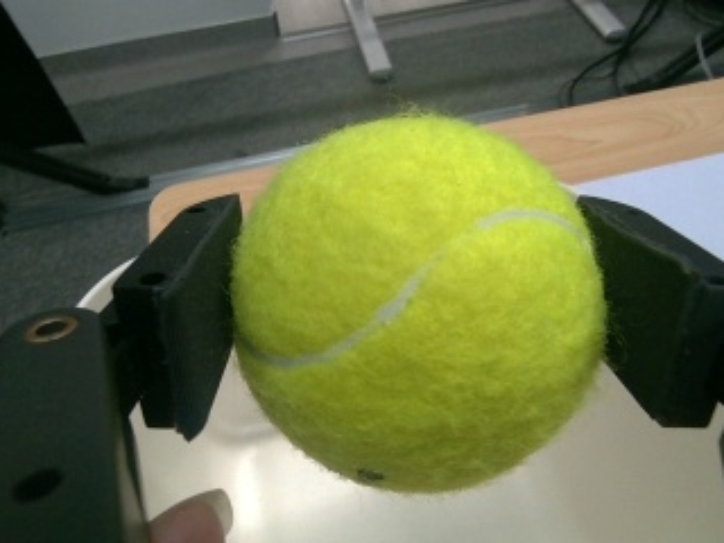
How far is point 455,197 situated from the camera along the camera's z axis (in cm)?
7.5

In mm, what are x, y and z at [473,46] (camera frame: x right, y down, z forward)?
(371, -744, 1606)

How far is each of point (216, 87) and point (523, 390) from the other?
5.326ft

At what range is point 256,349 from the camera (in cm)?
8.9

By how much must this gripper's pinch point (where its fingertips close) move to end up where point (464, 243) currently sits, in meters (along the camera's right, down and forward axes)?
(0.007, 0.000, -0.036)

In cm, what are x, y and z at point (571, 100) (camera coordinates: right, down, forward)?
(62.5, -51.0, 144.1)

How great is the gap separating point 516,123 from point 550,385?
15.84 inches

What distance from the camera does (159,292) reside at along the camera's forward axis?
7.5cm

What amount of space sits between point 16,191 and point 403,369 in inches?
61.49

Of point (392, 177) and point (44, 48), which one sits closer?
point (392, 177)

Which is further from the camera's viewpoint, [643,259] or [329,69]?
[329,69]

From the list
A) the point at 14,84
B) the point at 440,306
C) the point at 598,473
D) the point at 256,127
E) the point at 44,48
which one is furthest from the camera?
the point at 44,48

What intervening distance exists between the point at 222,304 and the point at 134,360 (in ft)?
0.07

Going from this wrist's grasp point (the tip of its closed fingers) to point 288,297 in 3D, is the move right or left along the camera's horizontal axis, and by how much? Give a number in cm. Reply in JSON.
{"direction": "left", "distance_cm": 2.0}

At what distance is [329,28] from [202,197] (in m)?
1.50

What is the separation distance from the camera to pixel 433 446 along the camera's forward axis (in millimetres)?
78

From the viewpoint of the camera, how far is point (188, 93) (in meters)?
1.50

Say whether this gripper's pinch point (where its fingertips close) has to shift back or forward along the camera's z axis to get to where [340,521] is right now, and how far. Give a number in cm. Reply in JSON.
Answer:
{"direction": "forward", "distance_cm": 14.0}

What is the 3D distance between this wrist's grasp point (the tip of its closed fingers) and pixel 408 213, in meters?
0.03

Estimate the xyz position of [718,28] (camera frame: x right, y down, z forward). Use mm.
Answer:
(961, -656, 1286)

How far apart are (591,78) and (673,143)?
126.5 cm

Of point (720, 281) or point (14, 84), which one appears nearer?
point (720, 281)

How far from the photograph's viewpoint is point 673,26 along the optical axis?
64.46 inches

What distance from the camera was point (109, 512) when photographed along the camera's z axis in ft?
0.16

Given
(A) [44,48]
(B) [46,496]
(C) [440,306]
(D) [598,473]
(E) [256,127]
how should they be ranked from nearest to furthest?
(B) [46,496], (C) [440,306], (D) [598,473], (E) [256,127], (A) [44,48]

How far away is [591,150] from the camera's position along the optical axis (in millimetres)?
412

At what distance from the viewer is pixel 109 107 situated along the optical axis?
1479mm
